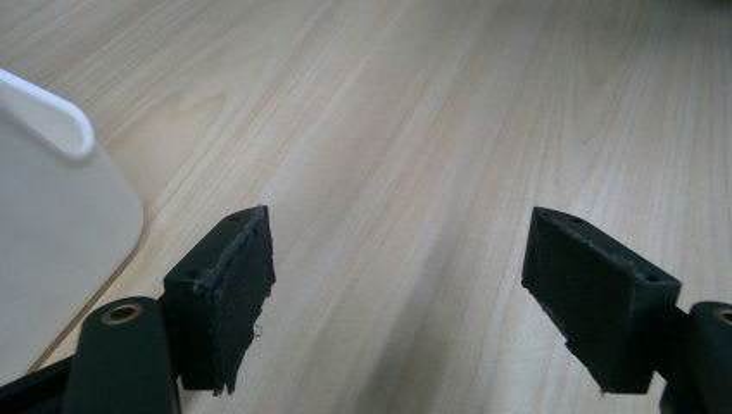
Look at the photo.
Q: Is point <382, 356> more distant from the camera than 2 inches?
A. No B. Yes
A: B.
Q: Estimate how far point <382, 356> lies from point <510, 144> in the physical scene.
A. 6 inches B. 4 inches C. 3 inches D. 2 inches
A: B.
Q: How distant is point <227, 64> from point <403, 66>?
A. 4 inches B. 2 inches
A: A.
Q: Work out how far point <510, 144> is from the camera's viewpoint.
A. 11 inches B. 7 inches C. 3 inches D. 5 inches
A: B.
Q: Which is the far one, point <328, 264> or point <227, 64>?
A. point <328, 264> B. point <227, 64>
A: B.
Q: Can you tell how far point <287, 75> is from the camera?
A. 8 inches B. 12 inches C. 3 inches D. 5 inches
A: A.
